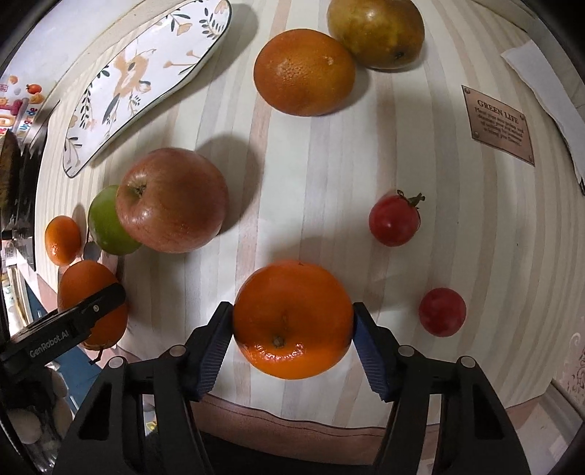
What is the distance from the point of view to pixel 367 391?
13.1cm

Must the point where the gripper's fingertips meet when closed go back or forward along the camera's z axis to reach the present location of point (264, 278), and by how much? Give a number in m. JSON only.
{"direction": "back", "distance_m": 0.030}

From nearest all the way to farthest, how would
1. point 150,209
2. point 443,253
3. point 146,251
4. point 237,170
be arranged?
point 150,209 → point 443,253 → point 237,170 → point 146,251

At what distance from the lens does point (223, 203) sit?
0.382ft

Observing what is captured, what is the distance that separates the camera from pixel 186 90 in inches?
5.62

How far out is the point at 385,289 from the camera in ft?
0.407

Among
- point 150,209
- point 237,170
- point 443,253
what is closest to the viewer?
point 150,209

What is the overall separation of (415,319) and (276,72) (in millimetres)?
158

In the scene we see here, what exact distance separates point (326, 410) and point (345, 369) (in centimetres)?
4.4

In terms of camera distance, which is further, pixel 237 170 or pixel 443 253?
pixel 237 170

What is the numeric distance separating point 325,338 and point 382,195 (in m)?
0.084

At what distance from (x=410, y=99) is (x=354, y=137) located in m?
0.052

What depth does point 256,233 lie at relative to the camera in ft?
0.454

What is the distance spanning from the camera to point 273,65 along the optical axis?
0.268 feet

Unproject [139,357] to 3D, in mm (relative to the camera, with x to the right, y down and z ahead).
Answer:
(-159, 115, 180)

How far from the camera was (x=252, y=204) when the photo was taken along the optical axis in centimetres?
13.7

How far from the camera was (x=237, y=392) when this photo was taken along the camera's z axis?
0.505 feet

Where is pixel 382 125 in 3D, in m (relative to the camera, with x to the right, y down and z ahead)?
(0.057, -0.075, 0.115)

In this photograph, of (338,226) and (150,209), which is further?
(338,226)

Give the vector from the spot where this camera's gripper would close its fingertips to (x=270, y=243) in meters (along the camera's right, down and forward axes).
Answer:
(-0.013, -0.039, 0.008)

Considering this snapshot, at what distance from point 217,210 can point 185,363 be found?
7.5 centimetres

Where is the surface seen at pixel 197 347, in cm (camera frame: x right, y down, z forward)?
(-3.5, 3.7, 7.4)

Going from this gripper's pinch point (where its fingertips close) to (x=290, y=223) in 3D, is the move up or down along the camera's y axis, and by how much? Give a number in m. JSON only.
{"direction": "up", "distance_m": 0.051}

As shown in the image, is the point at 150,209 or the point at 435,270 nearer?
the point at 150,209

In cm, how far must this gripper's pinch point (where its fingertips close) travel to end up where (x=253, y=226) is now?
5.6

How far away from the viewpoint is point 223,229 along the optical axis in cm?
14.3

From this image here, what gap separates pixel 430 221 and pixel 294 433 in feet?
0.637
